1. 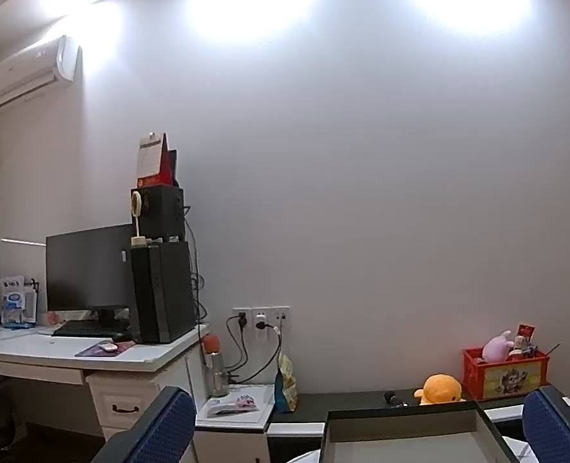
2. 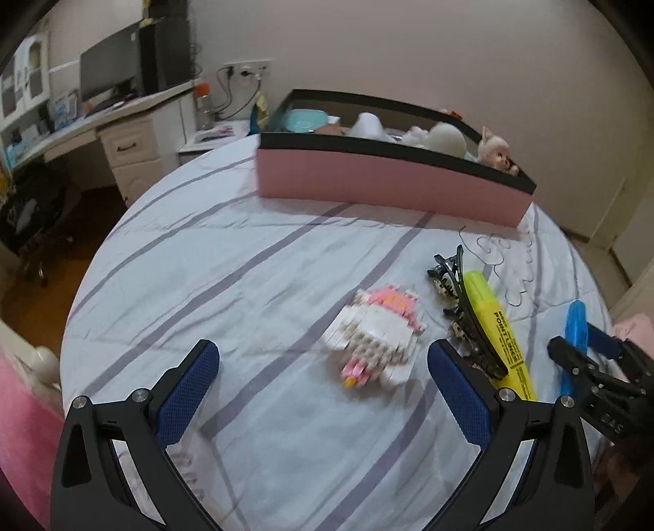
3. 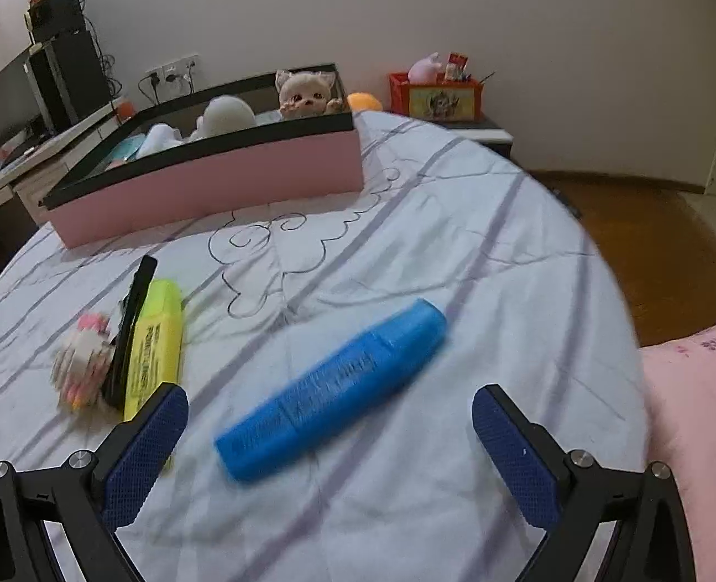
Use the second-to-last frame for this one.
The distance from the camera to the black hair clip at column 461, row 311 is 13 centimetres.
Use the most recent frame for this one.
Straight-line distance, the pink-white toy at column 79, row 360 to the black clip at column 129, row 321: 4 centimetres.
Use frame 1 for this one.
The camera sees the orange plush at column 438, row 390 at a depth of 125 centimetres.
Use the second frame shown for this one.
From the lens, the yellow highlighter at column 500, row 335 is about 12 centimetres away.
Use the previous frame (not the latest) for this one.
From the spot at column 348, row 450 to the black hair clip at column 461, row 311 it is 10 centimetres.
